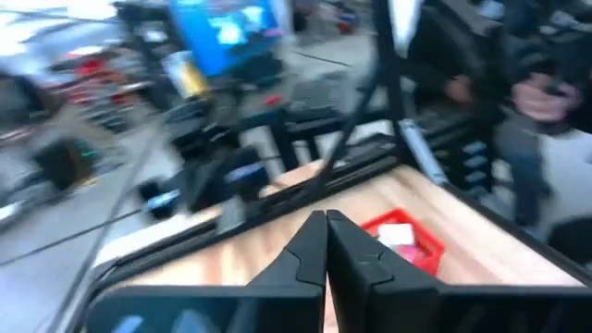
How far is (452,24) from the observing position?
28.37 inches

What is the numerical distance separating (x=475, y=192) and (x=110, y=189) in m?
3.679

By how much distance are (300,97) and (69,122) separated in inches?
178.41

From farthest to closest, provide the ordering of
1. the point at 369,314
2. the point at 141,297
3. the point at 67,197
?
1. the point at 67,197
2. the point at 369,314
3. the point at 141,297

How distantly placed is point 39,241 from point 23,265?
30.8cm

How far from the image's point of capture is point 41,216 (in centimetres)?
326.0

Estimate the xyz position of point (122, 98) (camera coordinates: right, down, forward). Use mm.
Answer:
(-2677, -1076, 4520)

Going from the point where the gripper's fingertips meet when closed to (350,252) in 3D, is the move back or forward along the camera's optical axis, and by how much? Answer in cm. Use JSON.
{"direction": "back", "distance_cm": 3.5}

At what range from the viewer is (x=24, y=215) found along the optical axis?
340.4 cm

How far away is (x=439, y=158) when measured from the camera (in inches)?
27.27

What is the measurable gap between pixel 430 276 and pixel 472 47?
0.753 meters

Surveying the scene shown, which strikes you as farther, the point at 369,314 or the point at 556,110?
the point at 556,110

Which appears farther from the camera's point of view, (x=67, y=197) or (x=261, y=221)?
(x=67, y=197)

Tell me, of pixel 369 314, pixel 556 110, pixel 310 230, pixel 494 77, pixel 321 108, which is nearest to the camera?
pixel 369 314

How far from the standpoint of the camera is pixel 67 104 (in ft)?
13.570

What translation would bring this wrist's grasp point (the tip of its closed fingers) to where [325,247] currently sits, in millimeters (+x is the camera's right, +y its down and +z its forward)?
(-3, 1, -33)

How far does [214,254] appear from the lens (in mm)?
611

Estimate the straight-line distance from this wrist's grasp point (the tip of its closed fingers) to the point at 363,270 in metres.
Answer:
0.045

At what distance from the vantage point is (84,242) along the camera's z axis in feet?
8.274

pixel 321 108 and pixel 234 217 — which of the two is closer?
pixel 234 217

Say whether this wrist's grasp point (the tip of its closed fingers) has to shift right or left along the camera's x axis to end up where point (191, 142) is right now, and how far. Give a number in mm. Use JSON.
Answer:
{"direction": "left", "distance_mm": 154}

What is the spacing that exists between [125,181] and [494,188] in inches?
143.70

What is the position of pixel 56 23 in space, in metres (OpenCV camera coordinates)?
(-3.133, -1.888, 3.842)

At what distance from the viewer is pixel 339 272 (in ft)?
0.280

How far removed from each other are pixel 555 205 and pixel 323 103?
1099mm

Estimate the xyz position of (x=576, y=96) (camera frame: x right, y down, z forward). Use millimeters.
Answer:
(475, -124, 506)

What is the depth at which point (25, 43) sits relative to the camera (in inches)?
147.98
